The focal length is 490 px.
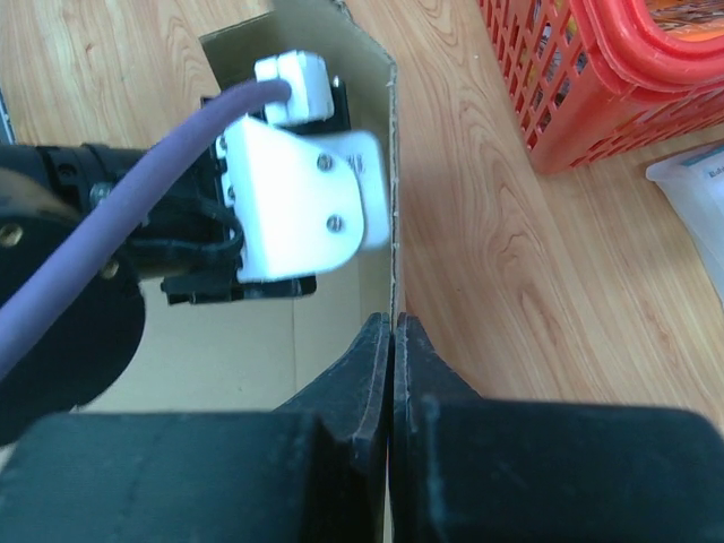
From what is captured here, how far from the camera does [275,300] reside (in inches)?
15.48

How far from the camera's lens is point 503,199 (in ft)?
1.240

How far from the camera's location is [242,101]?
0.126 m

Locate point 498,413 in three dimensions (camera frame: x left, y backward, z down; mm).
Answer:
(-10, -33, 10)

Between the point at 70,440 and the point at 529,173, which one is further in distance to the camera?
the point at 529,173

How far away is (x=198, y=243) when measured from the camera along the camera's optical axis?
200 millimetres

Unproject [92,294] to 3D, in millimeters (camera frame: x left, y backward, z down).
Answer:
(64, -119, 5)

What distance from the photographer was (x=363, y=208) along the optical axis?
6.48 inches

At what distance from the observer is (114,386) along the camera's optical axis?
0.403 metres

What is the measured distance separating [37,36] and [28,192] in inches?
16.90

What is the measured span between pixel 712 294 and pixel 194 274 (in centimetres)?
36.5

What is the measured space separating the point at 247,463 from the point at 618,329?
385 millimetres

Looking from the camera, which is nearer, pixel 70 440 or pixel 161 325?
pixel 70 440

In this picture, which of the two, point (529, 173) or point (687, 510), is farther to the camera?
point (529, 173)

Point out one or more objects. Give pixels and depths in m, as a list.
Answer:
- red basket (698, 79): 0.139 m

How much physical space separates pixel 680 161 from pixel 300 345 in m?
0.318

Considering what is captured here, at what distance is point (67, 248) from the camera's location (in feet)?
0.340

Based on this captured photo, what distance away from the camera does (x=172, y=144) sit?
11.4 cm
